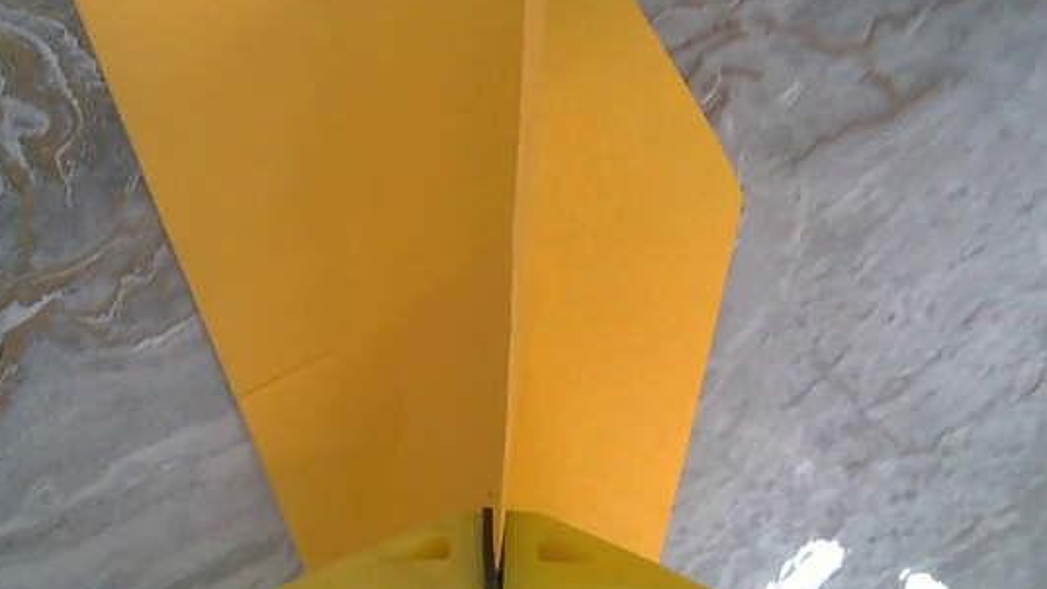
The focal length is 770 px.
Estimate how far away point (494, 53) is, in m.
0.137
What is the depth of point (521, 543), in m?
0.081
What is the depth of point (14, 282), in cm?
11.7
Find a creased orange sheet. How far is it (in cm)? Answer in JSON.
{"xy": [404, 118], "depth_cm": 13.0}
